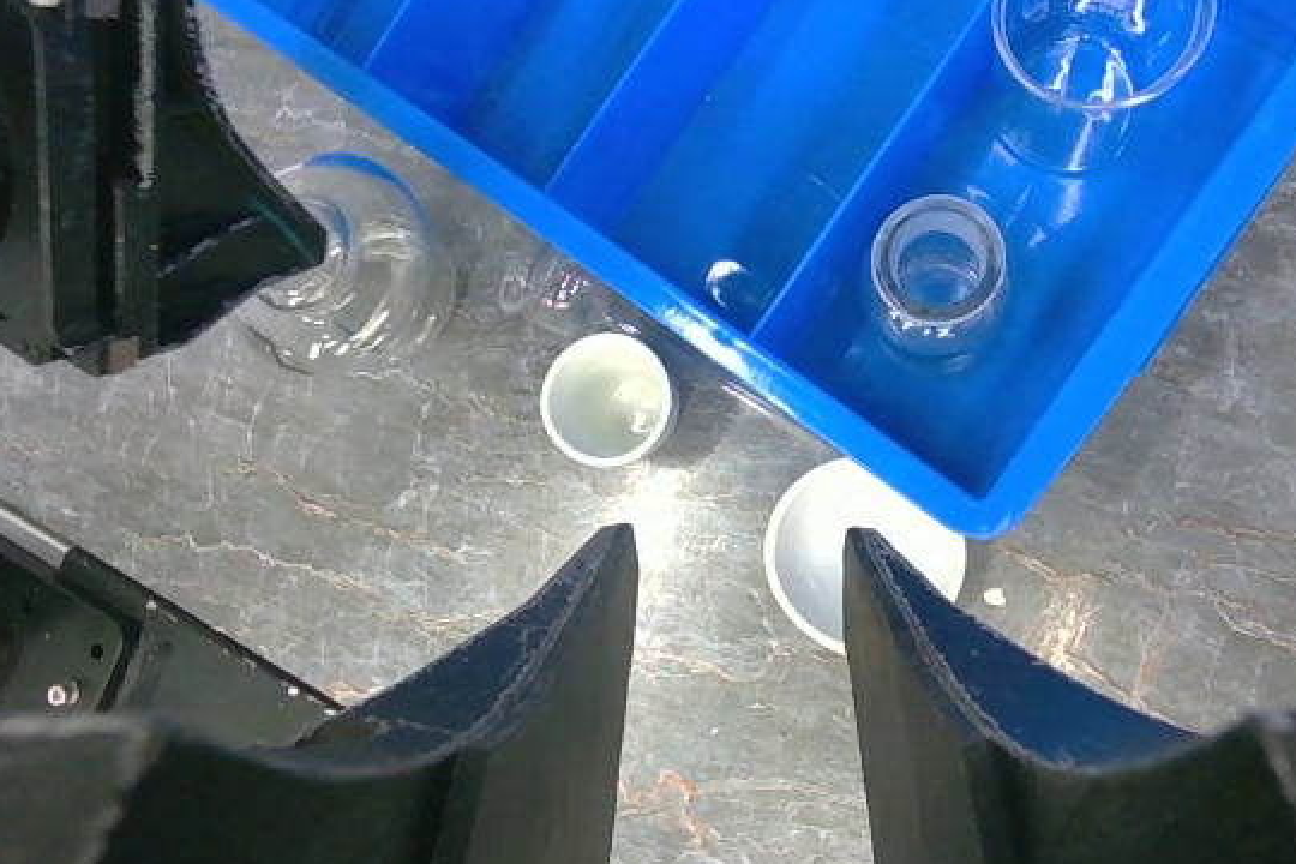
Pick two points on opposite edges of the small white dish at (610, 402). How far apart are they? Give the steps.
Actual span ≈ 4.5 cm
Edge pixels: (608, 332), (608, 466)
Span in pixels = 466 - 332 = 134 px
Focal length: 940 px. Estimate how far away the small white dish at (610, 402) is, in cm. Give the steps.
Distance from the camera = focal length · actual span / span in pixels = 940 · 4.5 / 134 = 31.6 cm
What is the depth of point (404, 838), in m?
0.05
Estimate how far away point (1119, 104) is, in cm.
25.2
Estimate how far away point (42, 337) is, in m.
0.20
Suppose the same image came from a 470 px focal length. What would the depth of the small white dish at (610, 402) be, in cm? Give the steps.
Distance from the camera = focal length · actual span / span in pixels = 470 · 4.5 / 134 = 15.8 cm
